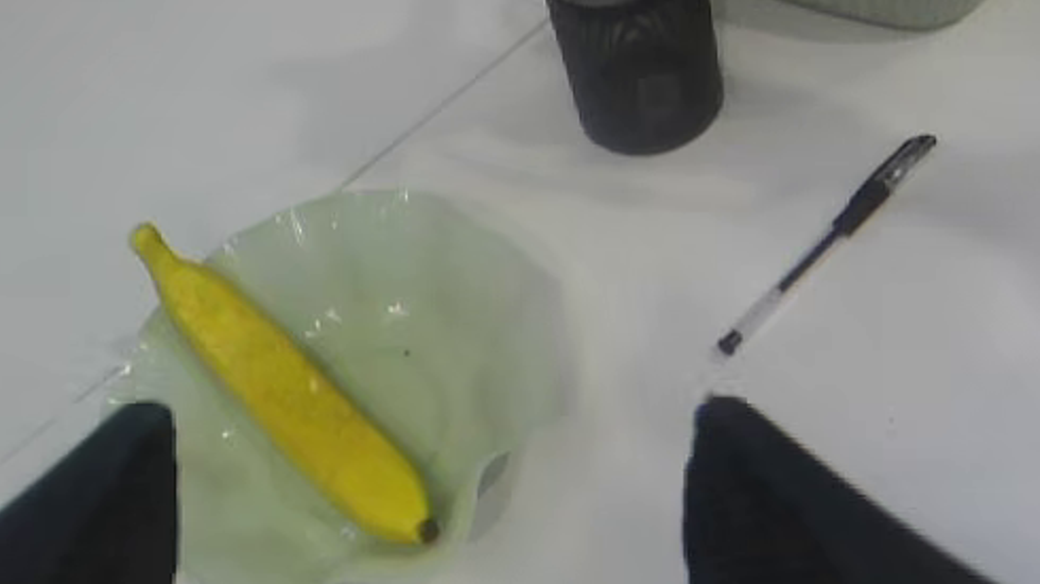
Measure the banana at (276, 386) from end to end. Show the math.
Real size ≈ 19.6 cm
Endpoints: (132, 238), (429, 542)
Size in the image = √((429 - 132)² + (542 - 238)²) = 425 px
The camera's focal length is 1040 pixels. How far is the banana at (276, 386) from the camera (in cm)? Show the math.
Depth = focal length × real size / size in the image = 1040 × 19.6 / 425 = 48.0 cm
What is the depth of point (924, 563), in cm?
8.3
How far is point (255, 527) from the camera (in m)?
0.492
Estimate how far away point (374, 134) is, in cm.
65.8
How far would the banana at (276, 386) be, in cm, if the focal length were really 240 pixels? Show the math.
Depth = focal length × real size / size in the image = 240 × 19.6 / 425 = 11.1 cm
